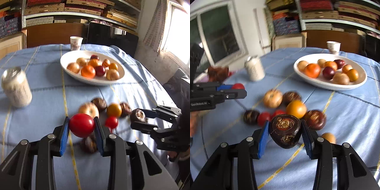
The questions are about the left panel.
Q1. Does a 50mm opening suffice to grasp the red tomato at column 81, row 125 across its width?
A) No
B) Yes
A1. B

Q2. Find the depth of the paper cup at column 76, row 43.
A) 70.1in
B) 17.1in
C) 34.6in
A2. B

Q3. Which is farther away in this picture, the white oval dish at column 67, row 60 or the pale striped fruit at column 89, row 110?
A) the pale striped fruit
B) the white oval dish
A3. B

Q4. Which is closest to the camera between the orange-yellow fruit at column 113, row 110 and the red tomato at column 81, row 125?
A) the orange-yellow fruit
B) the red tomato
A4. B

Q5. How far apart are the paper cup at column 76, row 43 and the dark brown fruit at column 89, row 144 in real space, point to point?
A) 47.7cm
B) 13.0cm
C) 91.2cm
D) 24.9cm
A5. A

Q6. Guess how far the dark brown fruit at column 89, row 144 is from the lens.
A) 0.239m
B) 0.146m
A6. B

